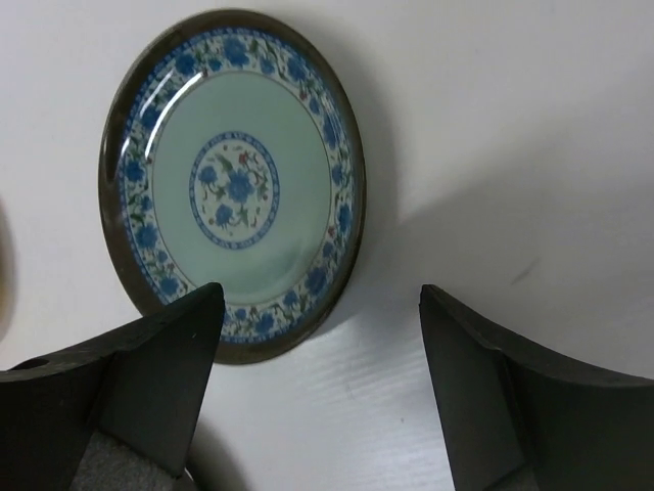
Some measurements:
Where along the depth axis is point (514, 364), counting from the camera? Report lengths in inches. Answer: 3.0 in
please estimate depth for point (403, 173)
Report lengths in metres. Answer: 0.150 m
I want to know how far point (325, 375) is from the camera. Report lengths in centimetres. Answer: 17.4 cm
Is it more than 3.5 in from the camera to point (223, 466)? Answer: yes
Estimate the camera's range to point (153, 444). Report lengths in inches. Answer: 3.7 in
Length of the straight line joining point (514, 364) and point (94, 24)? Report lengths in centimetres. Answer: 27.0 cm
